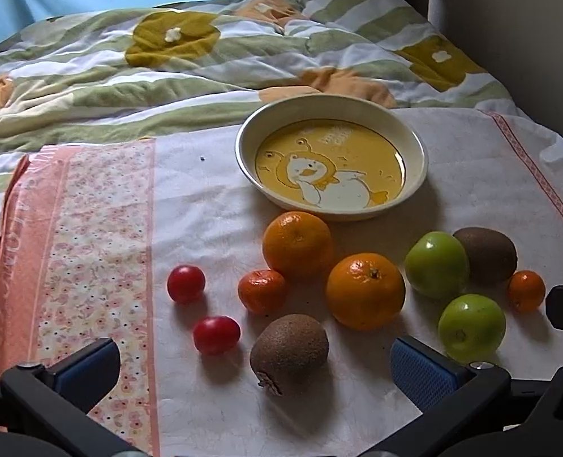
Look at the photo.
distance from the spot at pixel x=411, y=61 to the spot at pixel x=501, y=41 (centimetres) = 40
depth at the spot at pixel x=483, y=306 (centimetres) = 29
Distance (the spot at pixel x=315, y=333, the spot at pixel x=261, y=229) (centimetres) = 14
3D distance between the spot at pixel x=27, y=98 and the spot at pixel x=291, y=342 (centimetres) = 100
